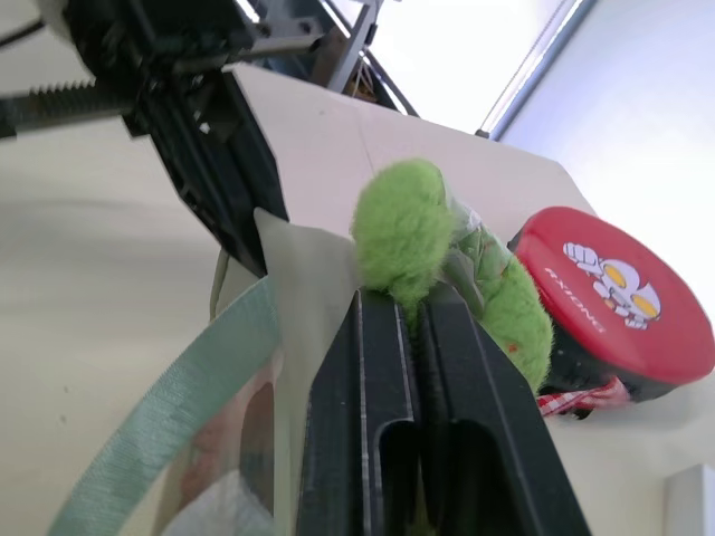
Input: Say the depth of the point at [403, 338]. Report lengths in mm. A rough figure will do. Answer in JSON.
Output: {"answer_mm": 70}
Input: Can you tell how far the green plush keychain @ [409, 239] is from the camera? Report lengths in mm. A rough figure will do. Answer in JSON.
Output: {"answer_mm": 81}
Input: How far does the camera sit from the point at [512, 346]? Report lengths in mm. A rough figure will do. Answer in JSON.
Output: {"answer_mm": 102}
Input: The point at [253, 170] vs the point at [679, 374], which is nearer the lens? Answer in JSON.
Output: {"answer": "point at [253, 170]"}
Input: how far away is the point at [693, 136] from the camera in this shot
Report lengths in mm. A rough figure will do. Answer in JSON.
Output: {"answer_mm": 797}
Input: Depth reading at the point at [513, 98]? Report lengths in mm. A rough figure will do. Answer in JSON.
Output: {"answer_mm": 1190}
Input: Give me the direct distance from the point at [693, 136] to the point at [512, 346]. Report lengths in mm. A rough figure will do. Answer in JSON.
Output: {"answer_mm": 941}
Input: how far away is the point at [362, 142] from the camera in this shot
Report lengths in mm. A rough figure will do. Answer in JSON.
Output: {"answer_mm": 526}
